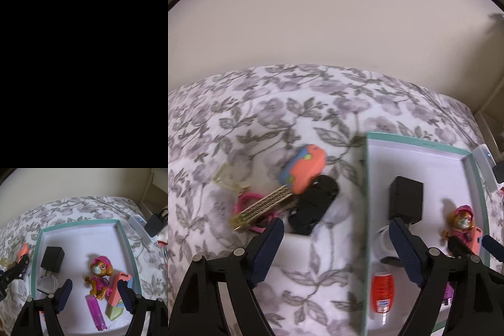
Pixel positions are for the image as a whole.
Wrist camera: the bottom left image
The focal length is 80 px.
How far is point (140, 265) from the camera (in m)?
0.18
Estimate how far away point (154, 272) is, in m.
0.17
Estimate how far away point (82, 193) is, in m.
0.30
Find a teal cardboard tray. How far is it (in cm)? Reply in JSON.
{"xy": [36, 250], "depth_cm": 16.4}
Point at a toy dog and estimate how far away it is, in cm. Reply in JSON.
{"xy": [100, 271], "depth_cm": 14.1}
